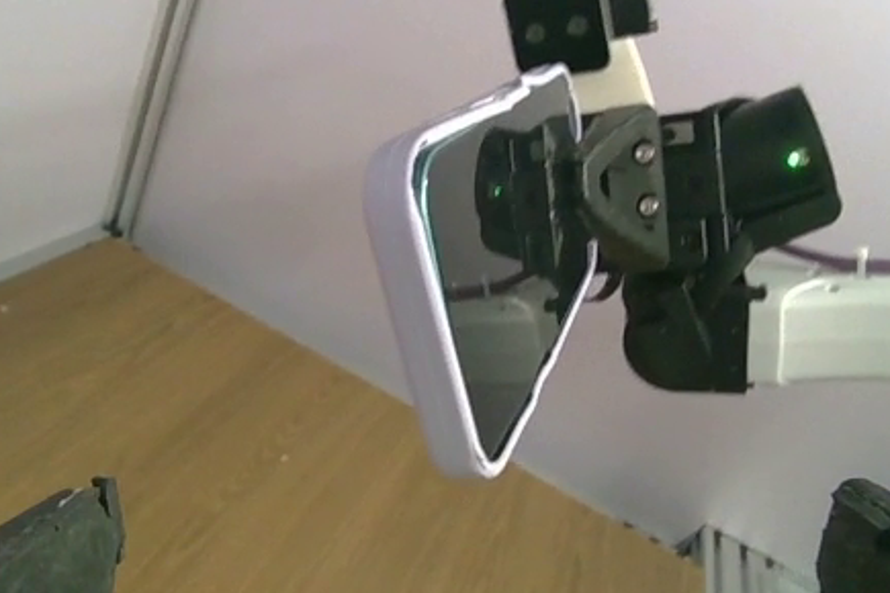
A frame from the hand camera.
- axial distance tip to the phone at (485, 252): 95 millimeters.
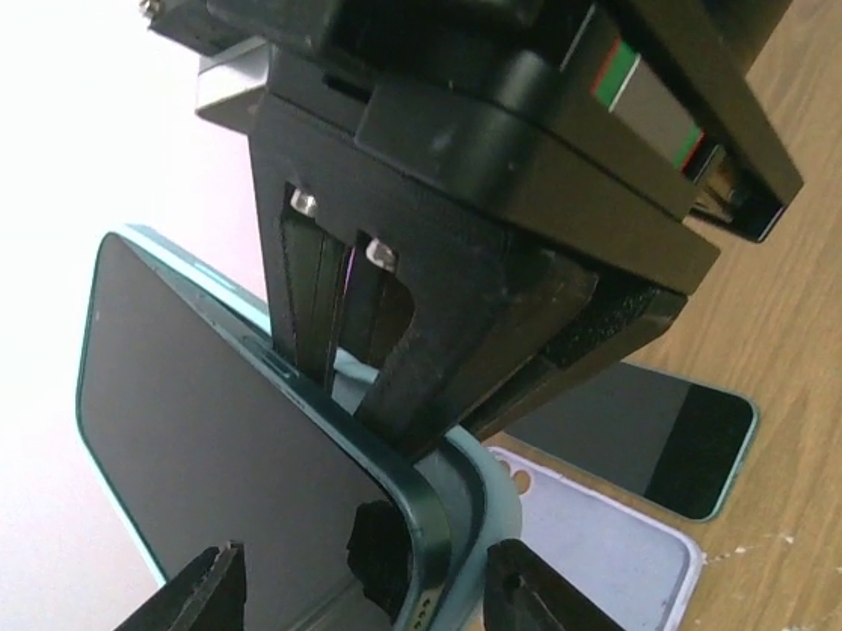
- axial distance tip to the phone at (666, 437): 207 millimeters.
